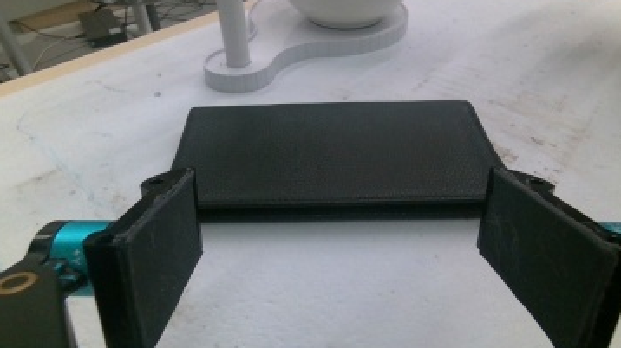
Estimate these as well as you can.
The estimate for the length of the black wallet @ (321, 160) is 186mm.
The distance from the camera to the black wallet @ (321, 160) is 217mm.
